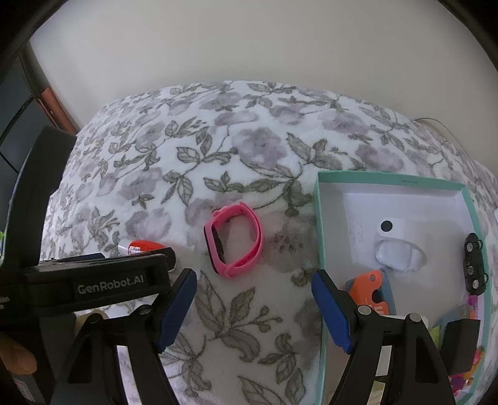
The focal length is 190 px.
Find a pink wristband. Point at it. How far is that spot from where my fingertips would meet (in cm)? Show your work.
Where the fingertips would meet: pixel (254, 272), depth ≈ 12.9 cm
Pink wristband: pixel (225, 212), depth ≈ 17.1 cm
Ahead = object depth - fingertip depth = 17.1 - 12.9 = 4.2 cm
Right of the fingertips ≈ -2.5 cm
Down from the fingertips ≈ -4.2 cm
Straight-line distance = √(ahead² + right² + down²) = √(4.2² + (-2.5)² + (-4.2)²) = 6.4 cm
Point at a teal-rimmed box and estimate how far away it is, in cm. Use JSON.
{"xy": [358, 178], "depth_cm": 15.7}
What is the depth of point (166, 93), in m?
0.357
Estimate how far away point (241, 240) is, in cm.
17.0
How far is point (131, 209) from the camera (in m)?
0.206
